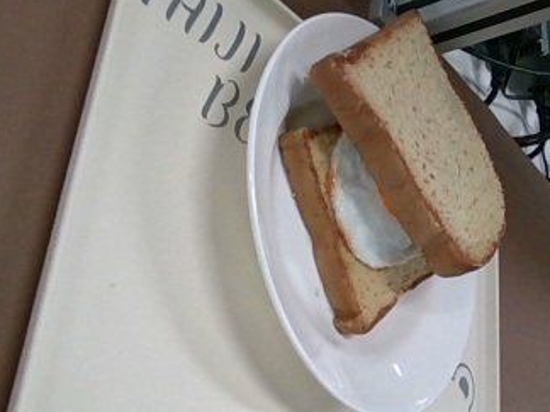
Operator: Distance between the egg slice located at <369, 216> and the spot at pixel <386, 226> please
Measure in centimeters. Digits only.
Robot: 1.3
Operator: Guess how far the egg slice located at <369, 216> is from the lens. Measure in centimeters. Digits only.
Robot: 35.7
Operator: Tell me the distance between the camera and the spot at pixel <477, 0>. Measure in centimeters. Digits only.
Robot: 42.8
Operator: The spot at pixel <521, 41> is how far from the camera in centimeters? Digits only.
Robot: 59.4
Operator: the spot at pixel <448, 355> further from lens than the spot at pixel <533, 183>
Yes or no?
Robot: no
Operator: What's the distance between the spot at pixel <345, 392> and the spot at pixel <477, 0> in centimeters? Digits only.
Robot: 26.9
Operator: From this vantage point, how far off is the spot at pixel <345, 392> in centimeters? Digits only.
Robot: 33.4
